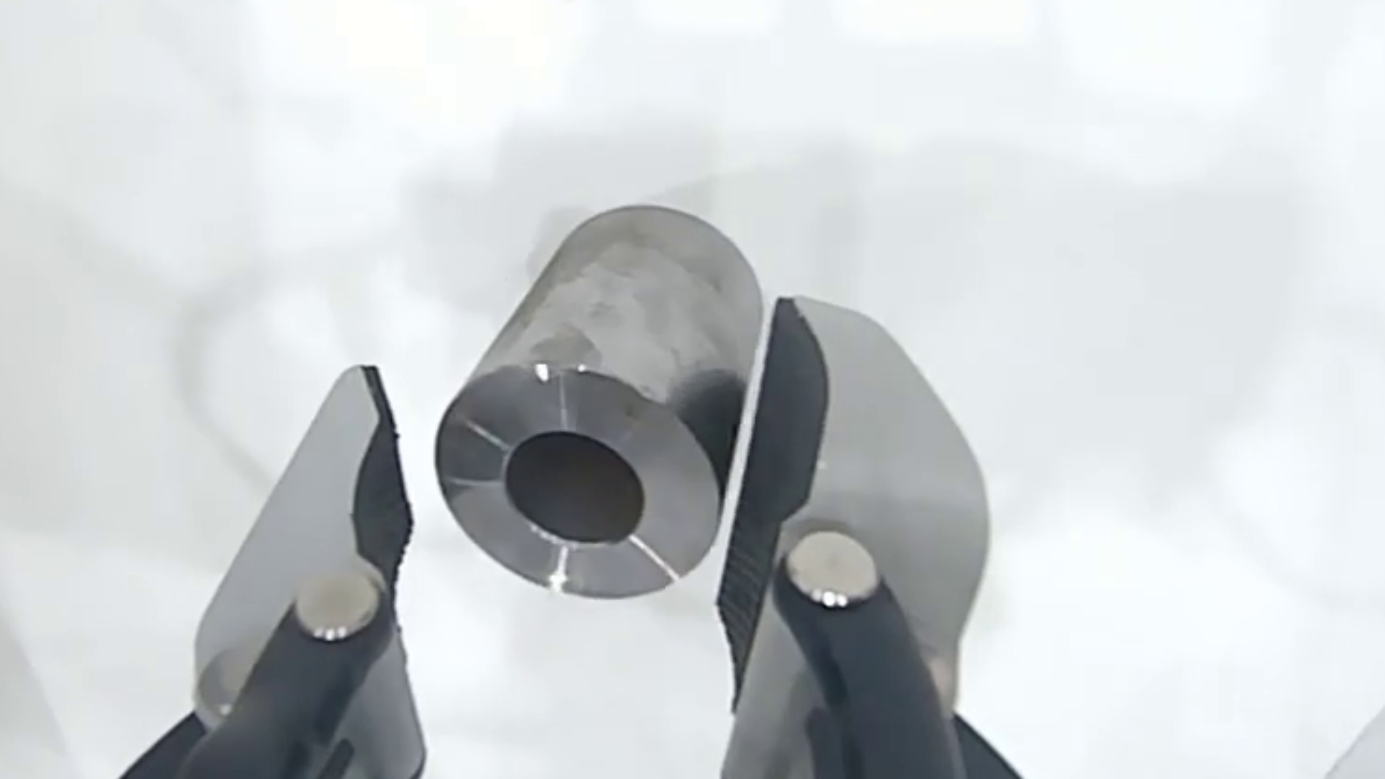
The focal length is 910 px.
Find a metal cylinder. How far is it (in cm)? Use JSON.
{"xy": [589, 439], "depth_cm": 10.7}
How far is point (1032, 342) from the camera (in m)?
0.14
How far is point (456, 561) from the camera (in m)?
0.20
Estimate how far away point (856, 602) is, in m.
0.08
